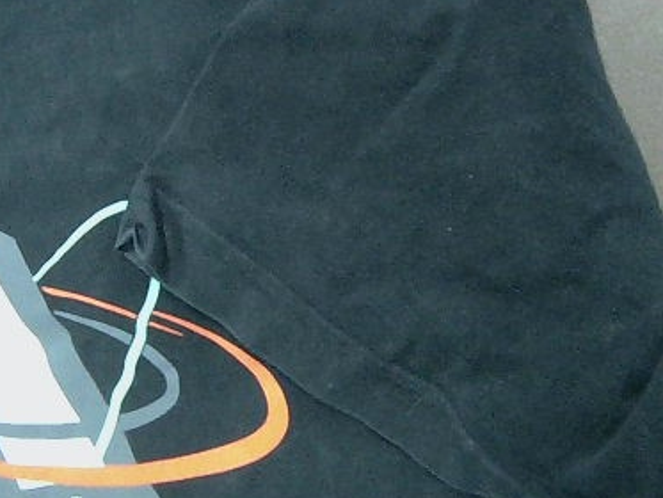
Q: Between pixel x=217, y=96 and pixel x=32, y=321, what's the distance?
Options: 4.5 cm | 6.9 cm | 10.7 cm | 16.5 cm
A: 10.7 cm
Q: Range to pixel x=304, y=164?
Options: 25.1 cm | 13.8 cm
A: 25.1 cm
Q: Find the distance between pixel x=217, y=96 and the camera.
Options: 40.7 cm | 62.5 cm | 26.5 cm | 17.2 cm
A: 26.5 cm
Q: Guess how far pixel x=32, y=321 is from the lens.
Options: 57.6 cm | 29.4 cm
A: 29.4 cm
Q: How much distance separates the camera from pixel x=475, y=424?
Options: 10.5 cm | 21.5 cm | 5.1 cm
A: 21.5 cm
